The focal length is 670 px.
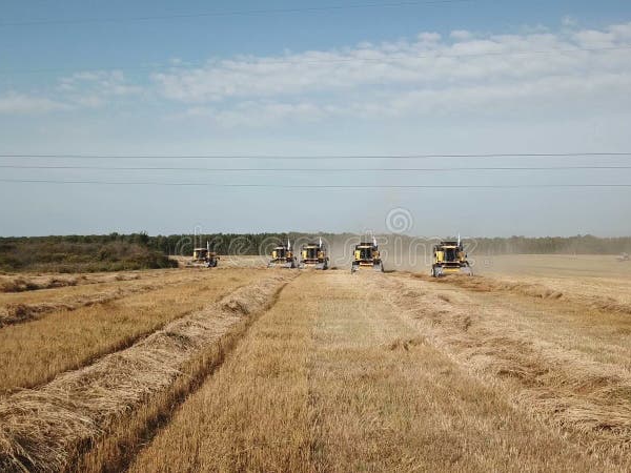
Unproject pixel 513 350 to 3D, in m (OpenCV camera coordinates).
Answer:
(3.63, 2.09, 12.21)

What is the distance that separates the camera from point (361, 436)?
7.18 metres

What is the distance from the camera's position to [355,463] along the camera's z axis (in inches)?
251

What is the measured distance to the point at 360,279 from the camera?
4088cm

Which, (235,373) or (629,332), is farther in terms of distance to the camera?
(629,332)

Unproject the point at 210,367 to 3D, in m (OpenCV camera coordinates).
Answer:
(-1.75, 2.20, 11.32)

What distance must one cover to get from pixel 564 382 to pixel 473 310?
31.9 feet

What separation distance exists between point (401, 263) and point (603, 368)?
68.4m

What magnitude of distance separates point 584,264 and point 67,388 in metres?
72.3

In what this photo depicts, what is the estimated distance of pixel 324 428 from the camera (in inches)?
294

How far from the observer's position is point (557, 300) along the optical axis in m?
26.7

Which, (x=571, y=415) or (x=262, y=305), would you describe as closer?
(x=571, y=415)

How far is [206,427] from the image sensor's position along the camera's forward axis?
7.29 m

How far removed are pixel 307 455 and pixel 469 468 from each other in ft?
4.95

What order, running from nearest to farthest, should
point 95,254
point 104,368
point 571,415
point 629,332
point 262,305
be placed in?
point 571,415 < point 104,368 < point 629,332 < point 262,305 < point 95,254

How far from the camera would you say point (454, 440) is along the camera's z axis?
7.05 m

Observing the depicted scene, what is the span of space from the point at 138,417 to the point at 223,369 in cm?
327

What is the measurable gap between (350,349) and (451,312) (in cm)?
584

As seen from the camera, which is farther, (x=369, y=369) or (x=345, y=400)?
(x=369, y=369)

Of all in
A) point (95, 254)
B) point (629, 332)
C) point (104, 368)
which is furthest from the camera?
point (95, 254)

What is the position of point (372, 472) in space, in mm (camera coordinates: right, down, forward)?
(524, 2157, 6125)

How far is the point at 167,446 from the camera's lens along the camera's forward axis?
664 cm

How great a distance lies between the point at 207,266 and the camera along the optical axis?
7221 centimetres
